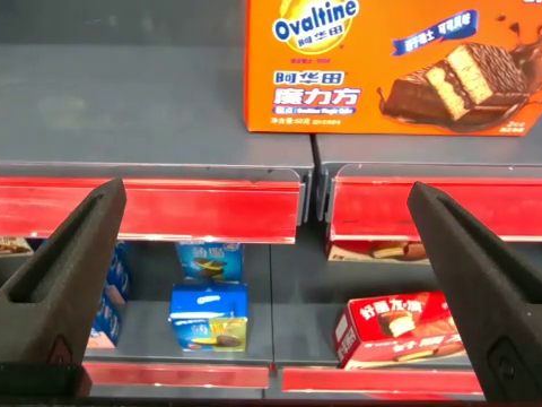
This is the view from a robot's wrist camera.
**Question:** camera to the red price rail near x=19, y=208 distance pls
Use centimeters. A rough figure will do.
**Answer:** 22 cm.

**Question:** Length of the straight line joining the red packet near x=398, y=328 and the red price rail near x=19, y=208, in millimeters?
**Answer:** 425 mm.

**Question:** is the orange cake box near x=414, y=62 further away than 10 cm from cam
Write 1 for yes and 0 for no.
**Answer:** 1

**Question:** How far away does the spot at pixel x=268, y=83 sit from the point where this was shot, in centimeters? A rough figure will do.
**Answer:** 21 cm.

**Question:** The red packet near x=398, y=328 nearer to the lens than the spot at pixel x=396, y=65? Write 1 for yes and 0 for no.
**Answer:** 0

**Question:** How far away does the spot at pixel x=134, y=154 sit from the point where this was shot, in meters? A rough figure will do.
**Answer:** 0.22 m.

